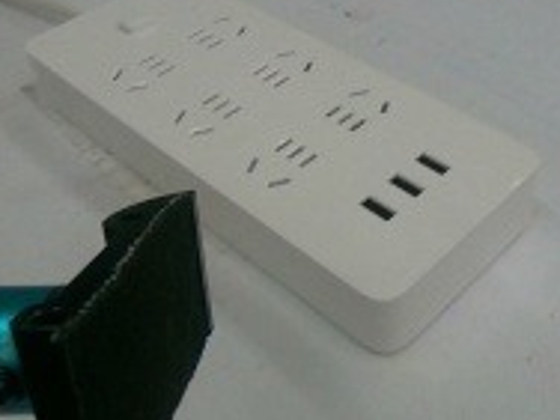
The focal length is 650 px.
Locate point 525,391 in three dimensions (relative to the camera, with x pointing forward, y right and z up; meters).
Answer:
(0.186, 0.075, -0.056)

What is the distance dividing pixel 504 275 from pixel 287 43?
0.136 metres

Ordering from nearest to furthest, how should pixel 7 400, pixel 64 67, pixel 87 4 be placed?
1. pixel 7 400
2. pixel 64 67
3. pixel 87 4

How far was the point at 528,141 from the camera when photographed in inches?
10.44

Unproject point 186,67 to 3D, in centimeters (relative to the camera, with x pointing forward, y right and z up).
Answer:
(28.1, -3.6, 5.8)

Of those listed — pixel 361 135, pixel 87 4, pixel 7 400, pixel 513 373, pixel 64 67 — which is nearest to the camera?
pixel 7 400

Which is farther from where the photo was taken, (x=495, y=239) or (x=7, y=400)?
(x=495, y=239)

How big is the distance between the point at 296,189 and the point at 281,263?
0.084 ft

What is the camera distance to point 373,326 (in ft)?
0.640

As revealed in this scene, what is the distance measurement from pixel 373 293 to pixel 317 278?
2.4 cm

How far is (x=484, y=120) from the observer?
278mm

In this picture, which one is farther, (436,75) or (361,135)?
(436,75)

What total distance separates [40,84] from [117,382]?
258mm

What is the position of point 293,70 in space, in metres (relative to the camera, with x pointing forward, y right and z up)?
(0.270, 0.007, 0.056)

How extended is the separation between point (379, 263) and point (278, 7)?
21.6 cm

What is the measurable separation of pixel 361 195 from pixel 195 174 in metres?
0.059

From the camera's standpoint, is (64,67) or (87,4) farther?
(87,4)

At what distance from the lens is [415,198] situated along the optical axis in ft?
0.688

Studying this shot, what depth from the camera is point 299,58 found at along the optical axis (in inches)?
10.86

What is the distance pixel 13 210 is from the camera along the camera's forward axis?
0.913ft

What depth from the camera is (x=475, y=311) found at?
0.210 meters

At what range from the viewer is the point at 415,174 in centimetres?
21.7

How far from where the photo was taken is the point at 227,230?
0.786ft
